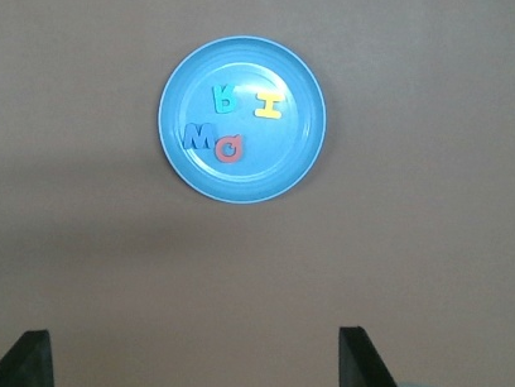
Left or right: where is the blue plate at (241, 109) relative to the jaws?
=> Right!
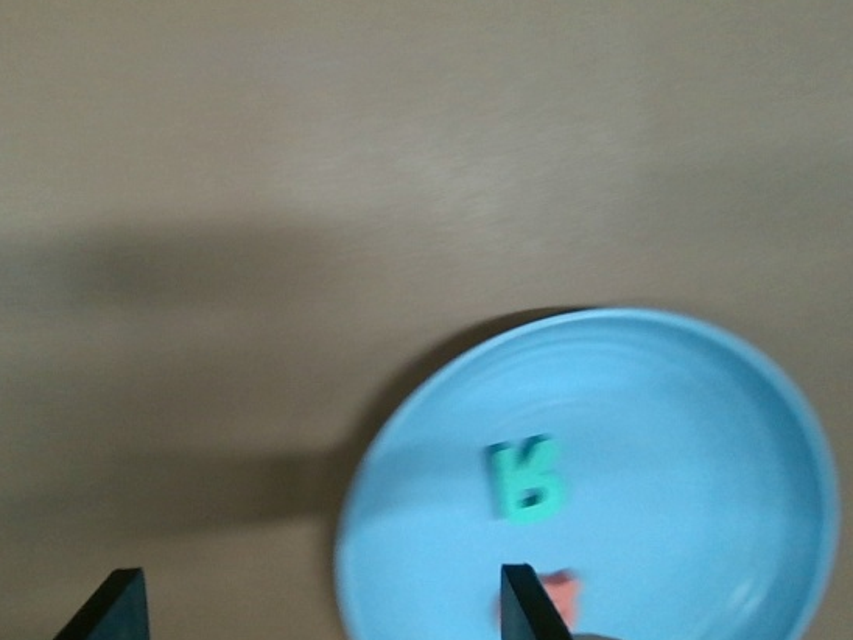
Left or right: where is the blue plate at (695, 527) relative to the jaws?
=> Right!
